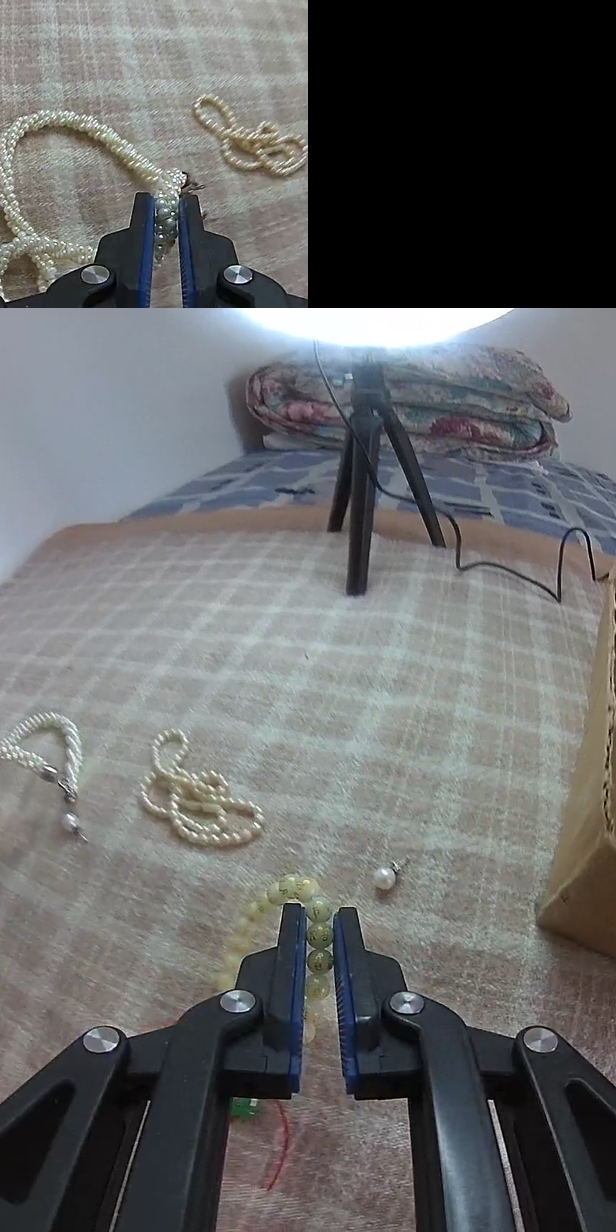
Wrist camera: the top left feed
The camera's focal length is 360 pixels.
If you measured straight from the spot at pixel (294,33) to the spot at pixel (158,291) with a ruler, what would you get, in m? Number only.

0.233

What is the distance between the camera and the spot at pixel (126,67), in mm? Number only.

212

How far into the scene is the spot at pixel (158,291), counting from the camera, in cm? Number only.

17.5

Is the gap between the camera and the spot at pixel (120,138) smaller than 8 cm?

no

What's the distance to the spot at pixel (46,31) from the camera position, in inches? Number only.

8.0

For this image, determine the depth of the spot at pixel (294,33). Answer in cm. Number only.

27.8

